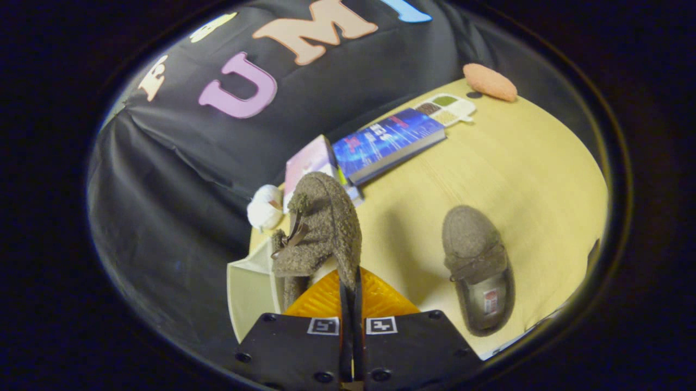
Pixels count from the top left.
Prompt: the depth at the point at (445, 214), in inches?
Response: 11.6 in.

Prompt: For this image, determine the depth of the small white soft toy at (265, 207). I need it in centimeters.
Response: 52.1 cm.

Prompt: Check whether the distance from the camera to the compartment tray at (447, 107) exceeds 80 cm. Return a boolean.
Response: False

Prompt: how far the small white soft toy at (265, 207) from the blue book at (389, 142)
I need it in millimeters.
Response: 425 mm.

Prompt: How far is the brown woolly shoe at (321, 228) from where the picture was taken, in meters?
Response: 0.136 m.

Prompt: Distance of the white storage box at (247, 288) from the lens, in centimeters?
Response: 30.5 cm.

